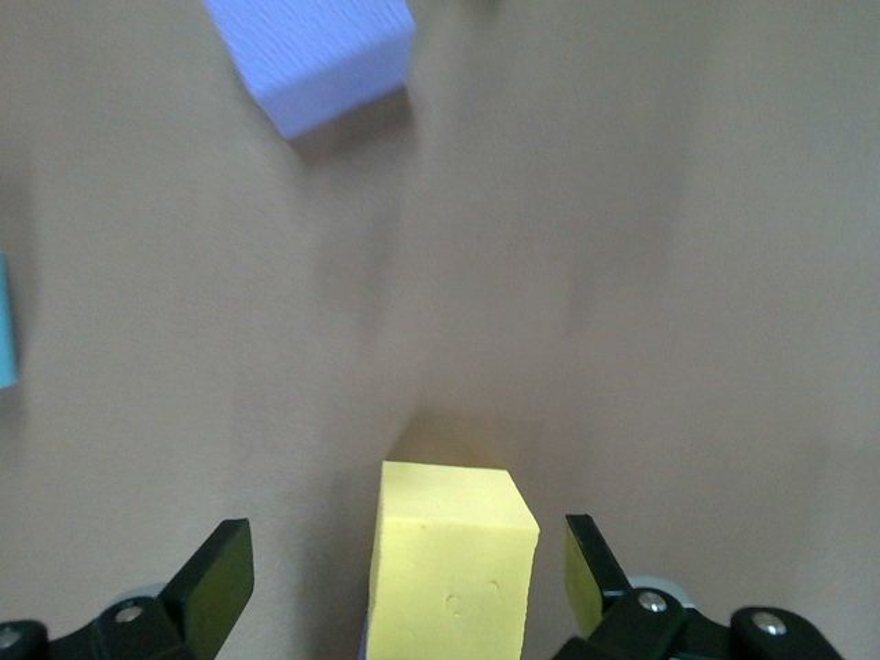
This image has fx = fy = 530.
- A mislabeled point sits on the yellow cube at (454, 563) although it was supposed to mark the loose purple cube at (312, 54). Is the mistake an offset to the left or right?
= right
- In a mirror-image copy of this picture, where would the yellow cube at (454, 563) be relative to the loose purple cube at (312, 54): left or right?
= left
